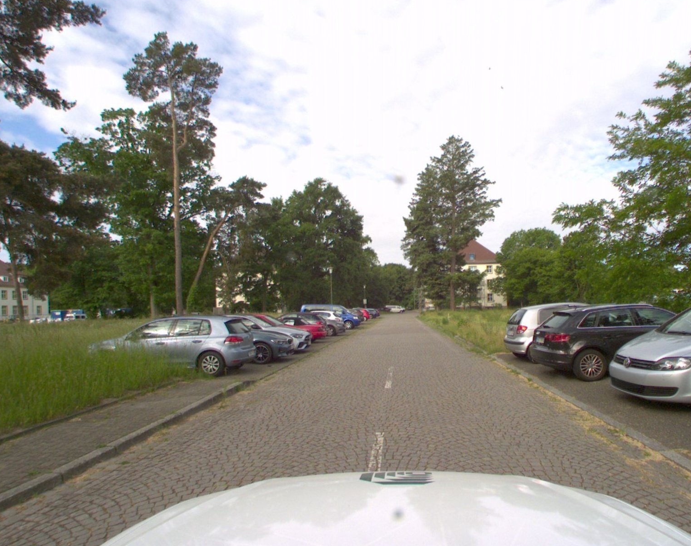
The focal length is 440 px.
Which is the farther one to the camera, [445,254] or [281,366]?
[445,254]

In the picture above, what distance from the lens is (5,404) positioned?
6279 millimetres

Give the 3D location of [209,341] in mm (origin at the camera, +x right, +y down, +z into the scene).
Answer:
(-3198, 1655, 10942)

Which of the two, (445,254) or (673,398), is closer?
(673,398)

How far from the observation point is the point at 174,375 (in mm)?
9580

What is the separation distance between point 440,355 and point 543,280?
2515 inches

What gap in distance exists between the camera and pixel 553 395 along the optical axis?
7.20 m

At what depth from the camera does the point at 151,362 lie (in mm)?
9536

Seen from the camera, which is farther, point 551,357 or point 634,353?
point 551,357

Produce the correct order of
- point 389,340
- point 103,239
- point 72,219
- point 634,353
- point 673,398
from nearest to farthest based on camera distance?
1. point 673,398
2. point 634,353
3. point 103,239
4. point 72,219
5. point 389,340

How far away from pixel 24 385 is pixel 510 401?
713cm

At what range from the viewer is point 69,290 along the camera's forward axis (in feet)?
249

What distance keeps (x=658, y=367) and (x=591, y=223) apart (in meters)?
10.1

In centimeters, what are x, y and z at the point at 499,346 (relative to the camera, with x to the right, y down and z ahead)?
(506, 238, 1382)

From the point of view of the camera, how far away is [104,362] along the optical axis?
823 cm

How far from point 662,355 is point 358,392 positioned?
15.8ft

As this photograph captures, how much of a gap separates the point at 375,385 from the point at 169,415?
368 cm

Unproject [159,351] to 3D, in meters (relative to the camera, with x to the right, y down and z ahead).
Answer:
(-3.59, 1.56, 9.00)

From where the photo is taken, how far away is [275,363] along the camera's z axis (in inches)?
533

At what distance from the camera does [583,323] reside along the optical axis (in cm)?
826

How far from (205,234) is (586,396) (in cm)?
5881

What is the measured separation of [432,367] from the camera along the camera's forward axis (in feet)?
35.0

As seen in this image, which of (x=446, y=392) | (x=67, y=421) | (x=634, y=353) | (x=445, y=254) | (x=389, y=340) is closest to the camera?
(x=634, y=353)
